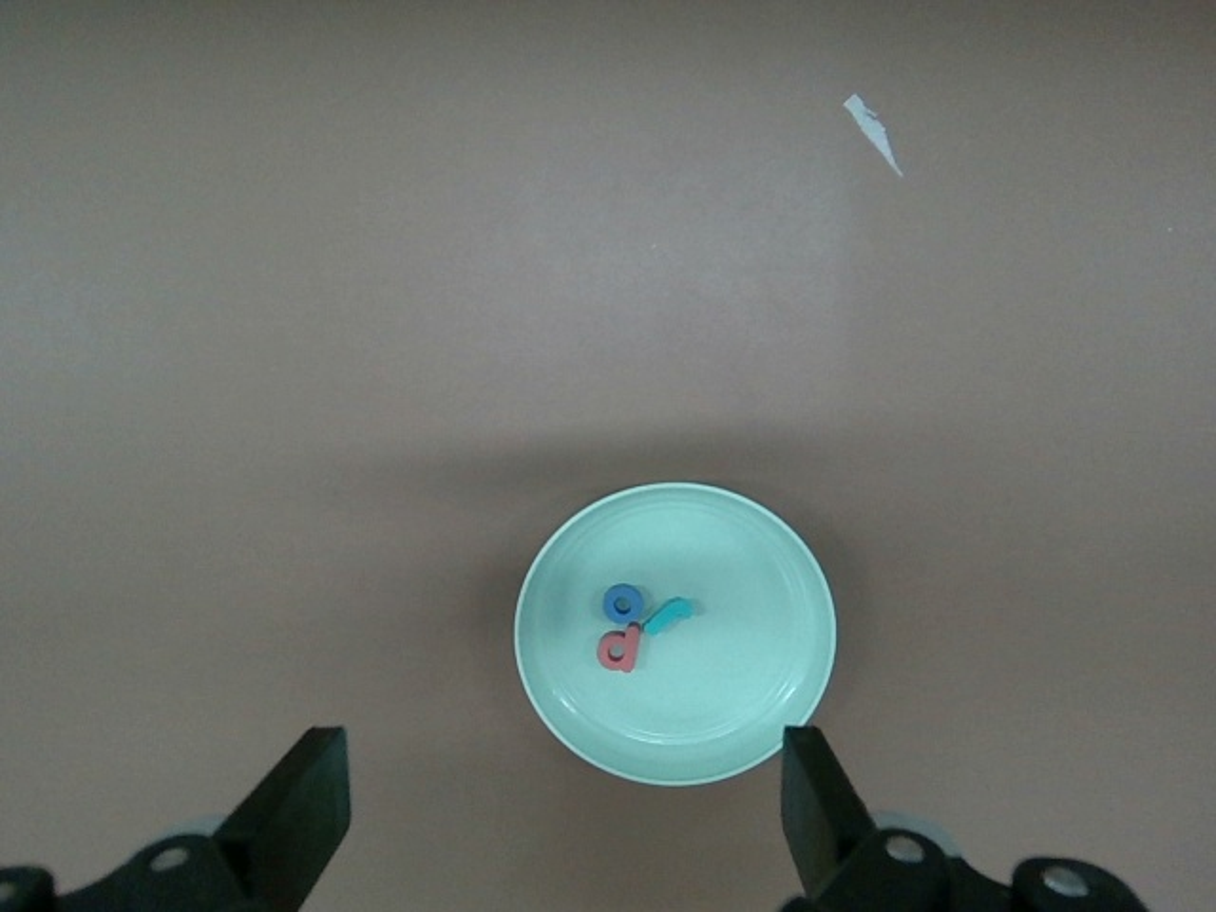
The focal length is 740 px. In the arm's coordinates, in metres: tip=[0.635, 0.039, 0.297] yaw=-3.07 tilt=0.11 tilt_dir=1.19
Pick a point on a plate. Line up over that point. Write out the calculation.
Plate: pixel (732, 673)
Spot straight below the gripper: (620, 473)
Gap right in the image ≈ 0.071 m
Gap up in the image ≈ -0.131 m
Image right, in the arm's axes = (cos(yaw), sin(yaw)) = (cos(-3.07), sin(-3.07)) = (-0.997, -0.072)
Image up, in the arm's axes = (-sin(yaw), cos(yaw)) = (0.072, -0.997)
Move = gap right × image right + gap up × image up = 0.071 × (-0.997, -0.072) + (-0.131) × (0.072, -0.997) = (-0.080, 0.125) m
Target = tip + move = (0.635, 0.039) + (-0.080, 0.125) = (0.555, 0.164) m
Length of the move = √((-0.080)² + 0.125²) = 0.148 m
Lined up already (within 0.02 m)? 0.148 ≥ 0.02, so no
